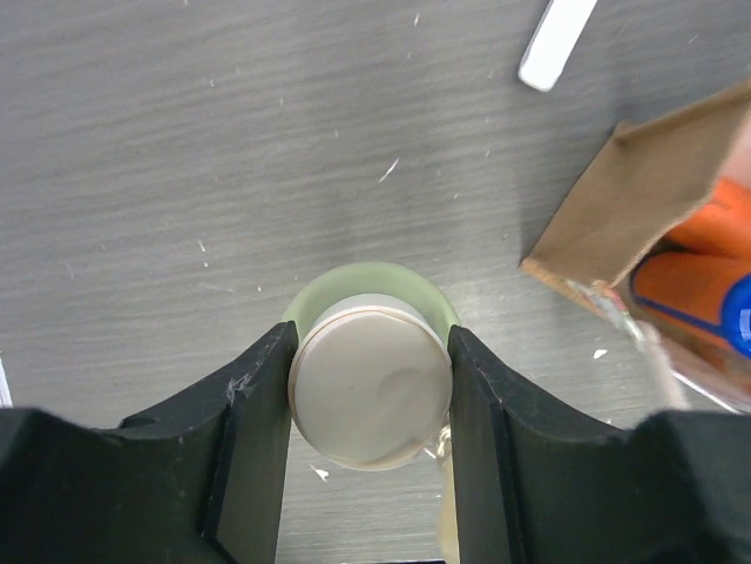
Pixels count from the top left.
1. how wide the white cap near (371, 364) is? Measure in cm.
Approximately 4.6 centimetres.
